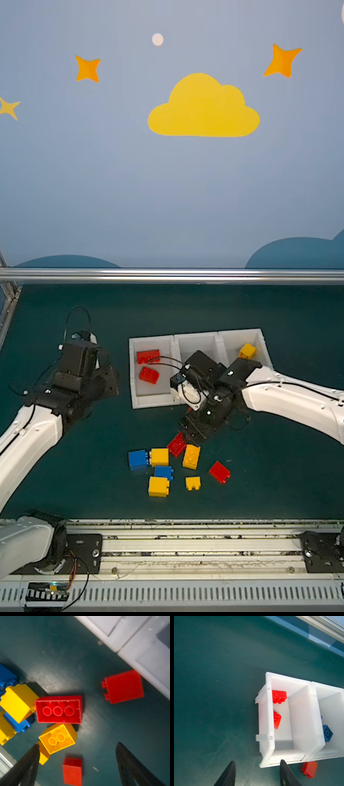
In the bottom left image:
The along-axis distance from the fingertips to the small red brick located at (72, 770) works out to 0.028 m.
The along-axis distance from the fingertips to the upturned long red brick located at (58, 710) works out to 0.050 m.
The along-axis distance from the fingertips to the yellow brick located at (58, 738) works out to 0.039 m.
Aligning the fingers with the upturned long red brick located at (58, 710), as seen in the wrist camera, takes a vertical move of 0.010 m up.
